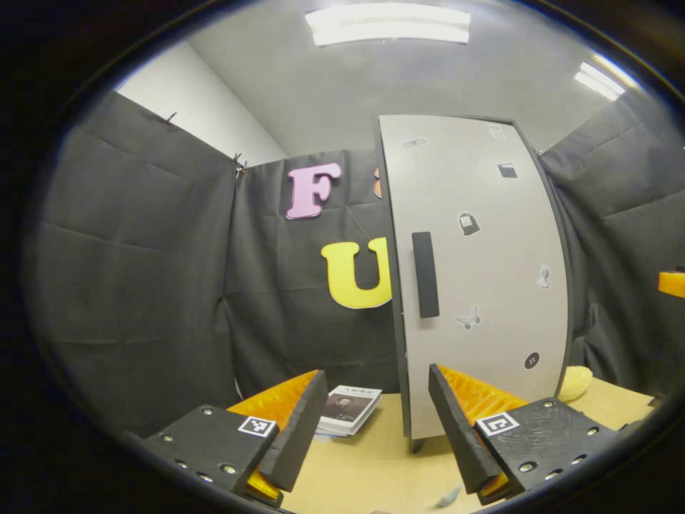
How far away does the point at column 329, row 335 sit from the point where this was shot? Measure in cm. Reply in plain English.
Its depth is about 60.9 centimeters.

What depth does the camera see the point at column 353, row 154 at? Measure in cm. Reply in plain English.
70.7 centimeters, roughly.

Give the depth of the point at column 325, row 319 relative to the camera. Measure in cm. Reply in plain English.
Roughly 61.7 centimeters from the viewpoint.

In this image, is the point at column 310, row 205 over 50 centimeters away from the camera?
Yes.

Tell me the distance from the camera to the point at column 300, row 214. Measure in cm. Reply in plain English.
Its depth is about 70.3 centimeters.

